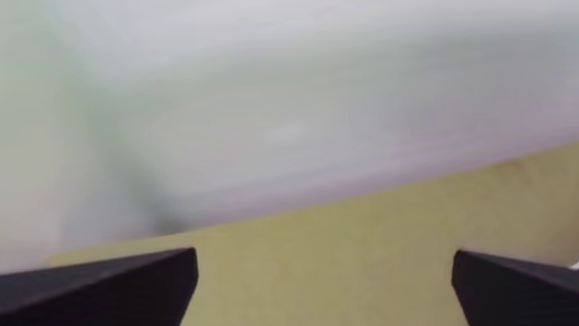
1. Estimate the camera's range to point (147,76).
Estimated at 42 centimetres.
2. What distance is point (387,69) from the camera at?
Looks like 47 centimetres.
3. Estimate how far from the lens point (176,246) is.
About 49 centimetres.
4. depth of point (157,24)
Point (157,24) sits about 38 centimetres away.
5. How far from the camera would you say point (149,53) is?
Somewhere near 40 centimetres.
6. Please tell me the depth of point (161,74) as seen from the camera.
Approximately 42 centimetres.
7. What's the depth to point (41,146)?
45 centimetres or so.
